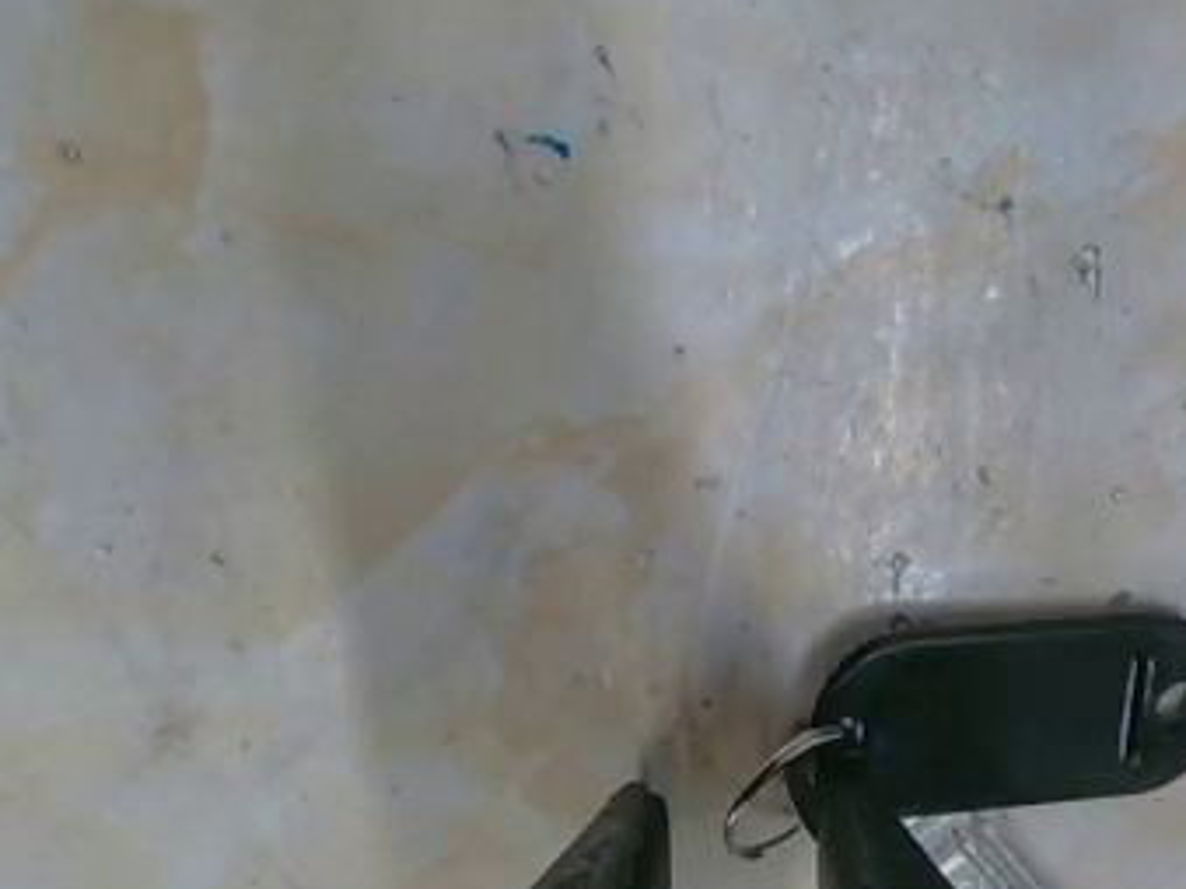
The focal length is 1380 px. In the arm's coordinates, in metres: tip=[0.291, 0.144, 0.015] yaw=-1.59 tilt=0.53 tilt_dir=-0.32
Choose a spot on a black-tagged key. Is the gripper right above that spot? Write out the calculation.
Black-tagged key: at (1023, 712)
Where the gripper would land: (744, 787)
Error right in the image ≈ 0.030 m
Error up in the image ≈ 0.009 m
Image right, in the arm's axes = (cos(yaw), sin(yaw)) = (cos(-1.59), sin(-1.59)) = (-0.019, -1.000)
Image up, in the arm's axes = (-sin(yaw), cos(yaw)) = (1.000, -0.019)
Move = error right * image right + error up * image up = 0.030 * (-0.019, -1.000) + 0.009 * (1.000, -0.019) = (0.008, -0.030) m
New position = tip + move = (0.291, 0.144) + (0.008, -0.030) = (0.299, 0.114) m
Distance to move = sqrt(0.008^2 + (-0.030)^2) = 0.031 m
Lined up (within 0.02 m)? 0.031 >= 0.02, so no
